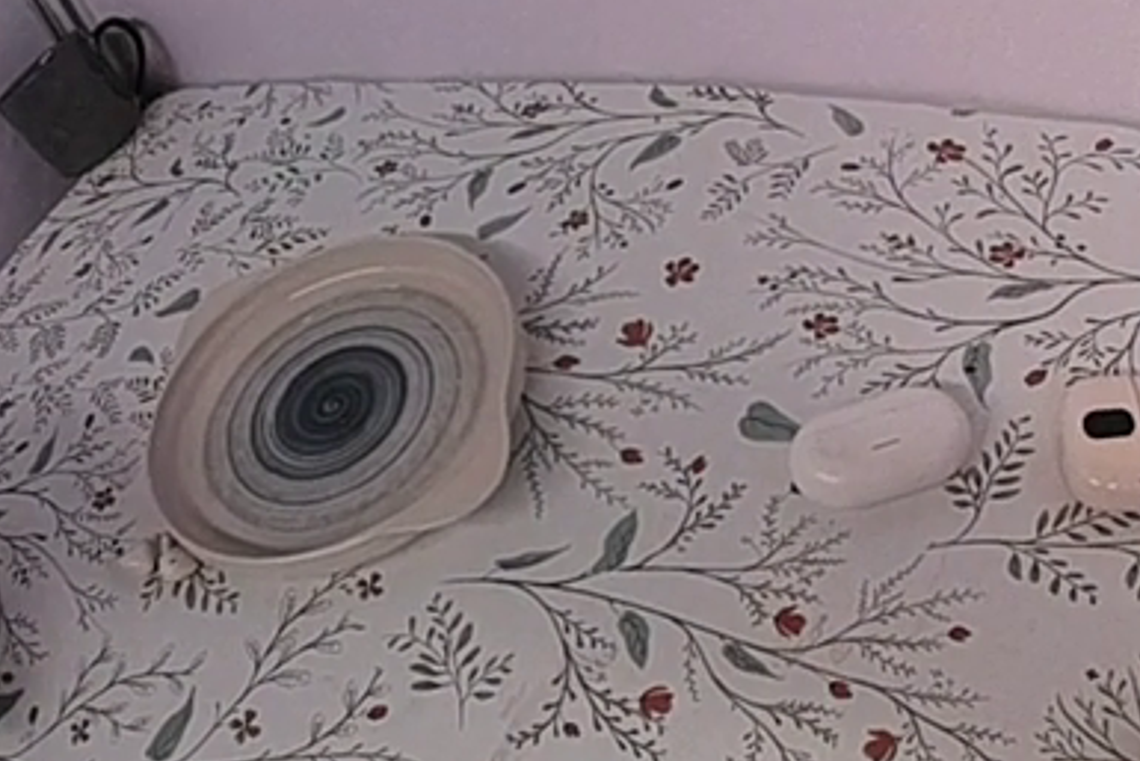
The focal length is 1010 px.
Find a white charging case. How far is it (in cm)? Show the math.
Position in the image: (883, 448)
Opposite edges: (865, 402), (896, 495)
Apparent size = sqrt((896 - 865)**2 + (495 - 402)**2) = 98 px
Physical size ~ 3.5 cm
Distance = focal length * physical size / apparent size = 1010 * 3.5 / 98 = 36.1 cm
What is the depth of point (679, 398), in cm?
40.9
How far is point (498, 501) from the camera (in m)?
0.40
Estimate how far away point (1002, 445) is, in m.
0.35
